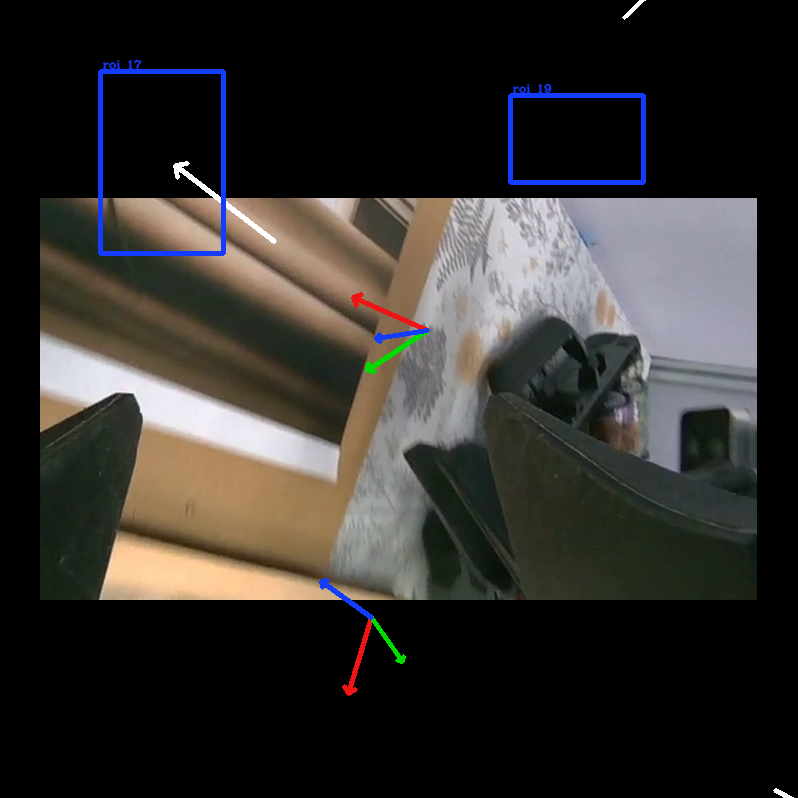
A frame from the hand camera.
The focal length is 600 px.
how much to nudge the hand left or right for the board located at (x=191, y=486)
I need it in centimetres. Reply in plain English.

5.2 cm to the left, roughly.

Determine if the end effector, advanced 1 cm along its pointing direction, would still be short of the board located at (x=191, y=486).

yes

